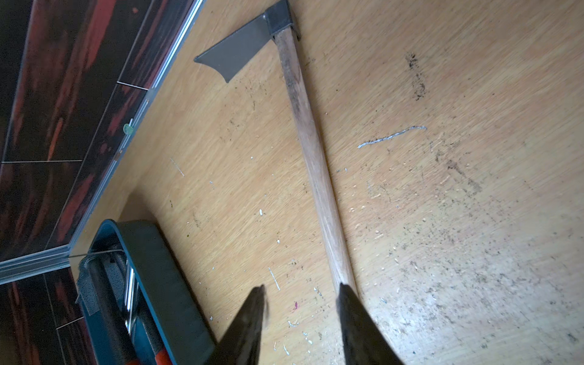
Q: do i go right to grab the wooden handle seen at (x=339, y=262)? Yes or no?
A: yes
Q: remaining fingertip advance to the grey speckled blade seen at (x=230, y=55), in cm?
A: 24 cm from the fingertips.
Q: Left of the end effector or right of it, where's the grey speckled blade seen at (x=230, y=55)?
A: Easy: left.
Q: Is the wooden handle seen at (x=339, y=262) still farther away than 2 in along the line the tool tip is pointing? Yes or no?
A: yes
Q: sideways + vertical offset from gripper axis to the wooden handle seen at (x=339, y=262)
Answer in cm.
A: Move 5 cm to the right and 8 cm down.
